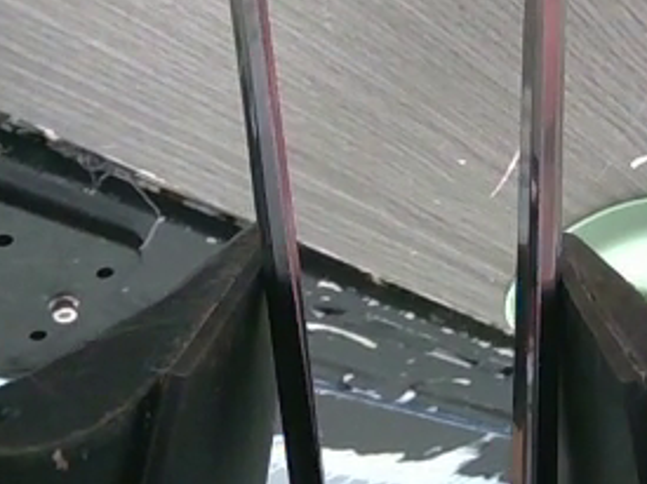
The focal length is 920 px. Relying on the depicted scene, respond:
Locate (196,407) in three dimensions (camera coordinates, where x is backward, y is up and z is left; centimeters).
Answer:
(-8.6, -1.5, 1.1)

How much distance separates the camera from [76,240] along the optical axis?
13.13 inches

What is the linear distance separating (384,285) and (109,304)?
12.3cm

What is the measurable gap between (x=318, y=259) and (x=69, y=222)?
0.355 ft

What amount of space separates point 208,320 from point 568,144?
302mm

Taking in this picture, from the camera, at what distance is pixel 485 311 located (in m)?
0.464

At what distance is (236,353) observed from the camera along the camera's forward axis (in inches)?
4.07

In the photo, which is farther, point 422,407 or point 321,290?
point 422,407

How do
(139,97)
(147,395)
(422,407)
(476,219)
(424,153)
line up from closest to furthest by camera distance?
(147,395) < (139,97) < (424,153) < (476,219) < (422,407)

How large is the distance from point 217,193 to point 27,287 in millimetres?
75

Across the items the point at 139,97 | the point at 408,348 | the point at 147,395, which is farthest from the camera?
the point at 408,348

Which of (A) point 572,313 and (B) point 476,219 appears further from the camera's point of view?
(B) point 476,219

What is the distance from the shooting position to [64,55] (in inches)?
10.90

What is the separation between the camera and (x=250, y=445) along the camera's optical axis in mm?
114

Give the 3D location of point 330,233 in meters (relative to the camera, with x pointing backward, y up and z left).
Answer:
(-0.379, 0.004, -0.003)

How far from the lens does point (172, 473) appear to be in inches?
3.12

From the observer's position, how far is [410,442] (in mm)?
544

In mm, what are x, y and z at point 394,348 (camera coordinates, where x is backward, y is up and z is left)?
(-464, -52, -36)

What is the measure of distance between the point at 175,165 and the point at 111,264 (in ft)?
0.161

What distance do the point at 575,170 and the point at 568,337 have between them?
302 mm

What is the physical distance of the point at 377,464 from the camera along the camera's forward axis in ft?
1.814

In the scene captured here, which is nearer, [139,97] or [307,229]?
[139,97]

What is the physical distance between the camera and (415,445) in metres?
0.549
